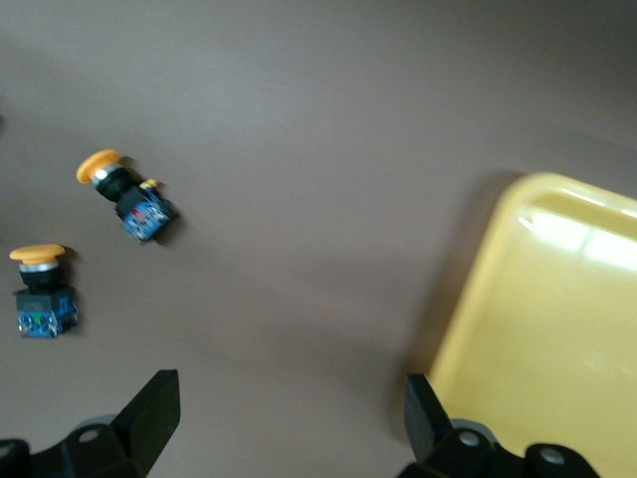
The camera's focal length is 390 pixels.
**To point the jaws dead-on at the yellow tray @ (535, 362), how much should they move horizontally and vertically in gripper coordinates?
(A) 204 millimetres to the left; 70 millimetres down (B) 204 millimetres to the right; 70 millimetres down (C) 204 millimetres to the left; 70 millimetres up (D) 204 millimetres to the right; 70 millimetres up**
(B) 204 millimetres to the right; 70 millimetres down

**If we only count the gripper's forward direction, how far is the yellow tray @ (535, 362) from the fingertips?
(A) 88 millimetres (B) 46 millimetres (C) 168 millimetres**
(C) 168 millimetres

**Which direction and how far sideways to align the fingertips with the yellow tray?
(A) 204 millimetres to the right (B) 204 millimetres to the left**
(A) 204 millimetres to the right

